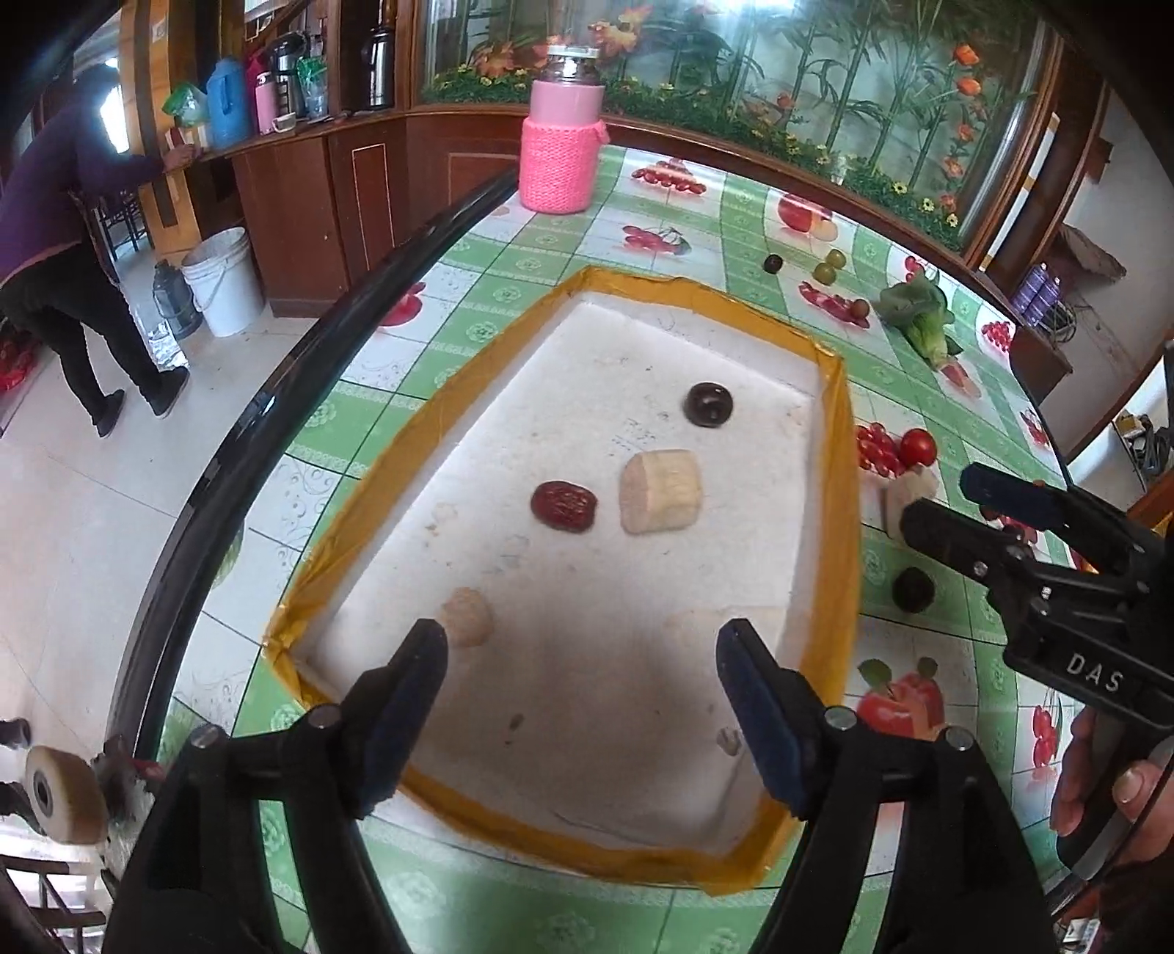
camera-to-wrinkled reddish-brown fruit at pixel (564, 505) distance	19.5 centimeters
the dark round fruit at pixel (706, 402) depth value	23.6 centimeters
